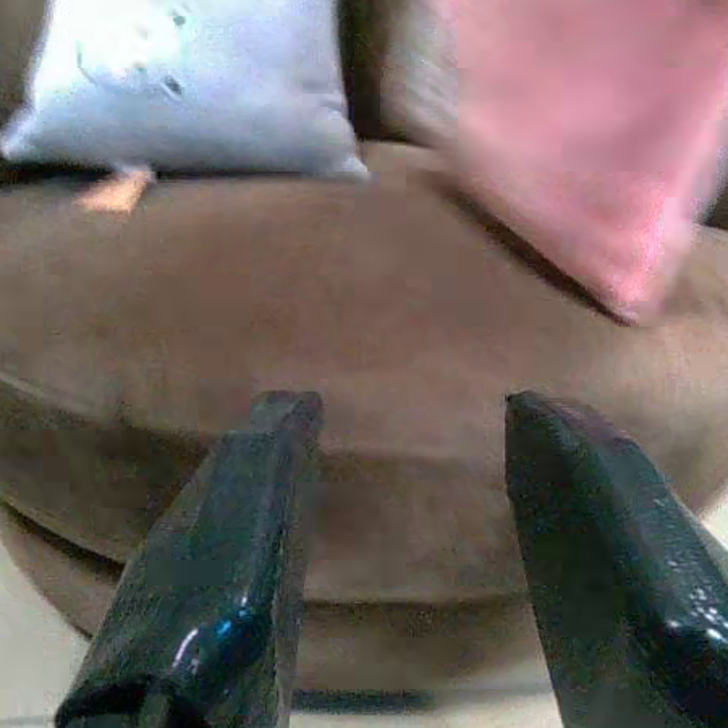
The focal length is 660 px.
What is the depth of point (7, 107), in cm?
53.4
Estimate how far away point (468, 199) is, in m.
0.54
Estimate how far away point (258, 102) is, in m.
0.51
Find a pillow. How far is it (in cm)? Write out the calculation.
Pixel: (186, 68)
Opposite edges: (33, 70), (338, 70)
Size in pixels = 338 − 33 = 305 px
True size ≈ 23.8 cm
Distance from the camera = focal length × true size / size in pixels = 660 × 23.8 / 305 = 51.5 cm
